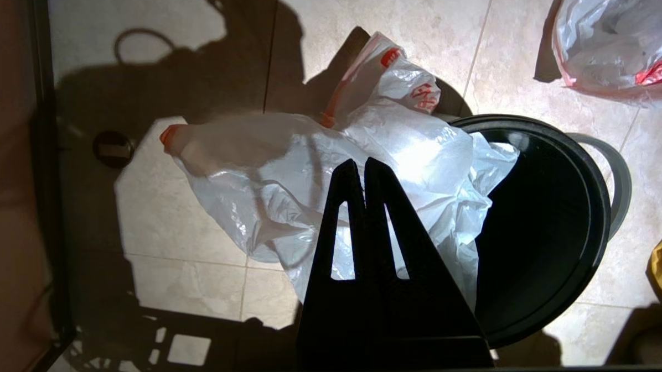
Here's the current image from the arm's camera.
1. Is the point at x=277, y=40 nearer to the camera than the point at x=137, y=240, or the other way round?
The point at x=277, y=40 is in front.
2. Let me know the depth of the point at x=260, y=43. Round it.
Its depth is about 20 inches.
3. Need the farther of the point at x=319, y=77 and the point at x=182, y=294 from the camera.
Farther: the point at x=182, y=294
